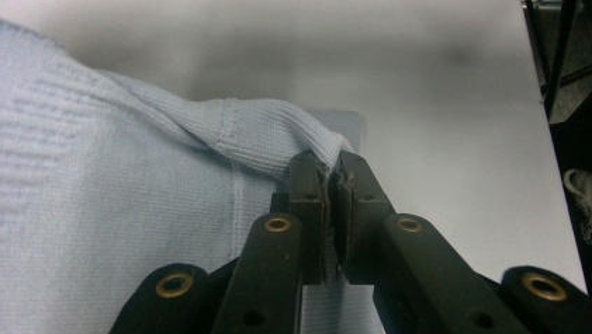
Question: what is distance of the garment at <266, 139> to the camera
(in mm)
Answer: 131

Question: Which of pixel <362, 14> or pixel <75, 122> is the shorter distance from the camera?
Answer: pixel <75, 122>

Question: Pixel <193, 11> closer than 100 mm to the lens? Write 1 for yes and 0 for no.
Answer: 0

